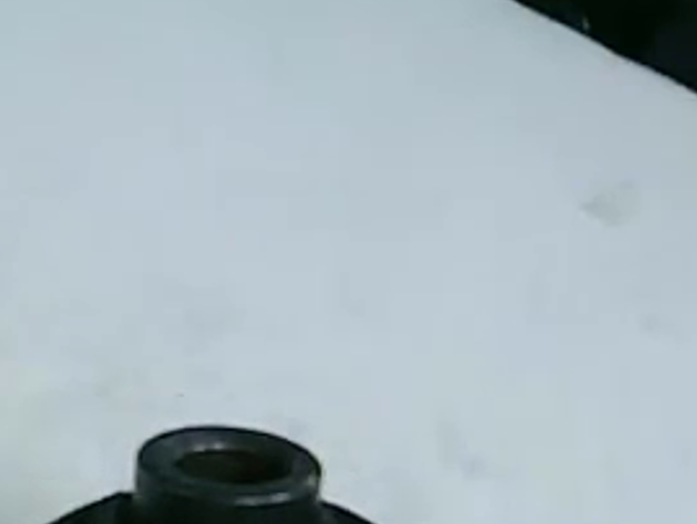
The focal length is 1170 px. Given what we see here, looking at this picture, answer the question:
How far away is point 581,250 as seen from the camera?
36.4 centimetres

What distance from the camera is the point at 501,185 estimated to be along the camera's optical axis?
0.38 m

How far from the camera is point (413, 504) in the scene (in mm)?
268

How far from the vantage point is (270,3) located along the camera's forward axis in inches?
17.57

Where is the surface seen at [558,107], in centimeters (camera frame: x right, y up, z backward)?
(7.5, 5.5, -43.5)

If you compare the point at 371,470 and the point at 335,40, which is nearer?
the point at 371,470

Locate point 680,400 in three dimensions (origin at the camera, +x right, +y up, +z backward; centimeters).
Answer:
(8.8, -3.7, -31.9)

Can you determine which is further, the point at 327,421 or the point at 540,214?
the point at 540,214

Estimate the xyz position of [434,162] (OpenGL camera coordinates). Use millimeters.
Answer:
(27, 32, -385)

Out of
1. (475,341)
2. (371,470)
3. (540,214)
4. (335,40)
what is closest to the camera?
(371,470)

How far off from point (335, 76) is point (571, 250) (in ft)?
0.35

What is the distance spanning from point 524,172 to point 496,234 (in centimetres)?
4.2

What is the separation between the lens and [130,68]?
1.267 feet

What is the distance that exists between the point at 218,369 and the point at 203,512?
0.588 feet

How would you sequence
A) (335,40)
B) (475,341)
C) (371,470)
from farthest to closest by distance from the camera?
(335,40) → (475,341) → (371,470)

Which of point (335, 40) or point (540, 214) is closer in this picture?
point (540, 214)

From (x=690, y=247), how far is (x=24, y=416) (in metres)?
0.22

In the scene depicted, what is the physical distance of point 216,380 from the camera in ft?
0.93

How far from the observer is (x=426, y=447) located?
0.28 m

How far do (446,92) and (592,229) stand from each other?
0.268 feet

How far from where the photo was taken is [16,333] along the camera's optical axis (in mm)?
279

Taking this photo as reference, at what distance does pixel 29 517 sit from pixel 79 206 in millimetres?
109

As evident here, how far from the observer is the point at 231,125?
0.37 metres
